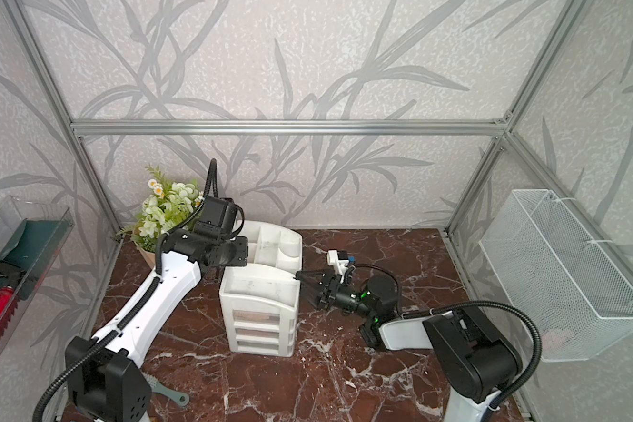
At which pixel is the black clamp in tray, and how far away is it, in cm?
(12, 273), 66.6 cm
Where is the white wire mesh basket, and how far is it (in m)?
(582, 293), 0.618 m
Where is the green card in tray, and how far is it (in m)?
(35, 241), 0.777 m
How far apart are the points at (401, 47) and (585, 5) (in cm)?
36.1
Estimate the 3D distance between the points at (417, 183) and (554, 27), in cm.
47.6
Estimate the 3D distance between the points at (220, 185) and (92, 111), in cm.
40.3
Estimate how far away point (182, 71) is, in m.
0.873
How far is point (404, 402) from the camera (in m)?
0.860
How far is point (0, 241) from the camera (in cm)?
73.8
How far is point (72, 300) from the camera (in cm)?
101.2
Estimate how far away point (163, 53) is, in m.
0.837
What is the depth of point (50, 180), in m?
0.909
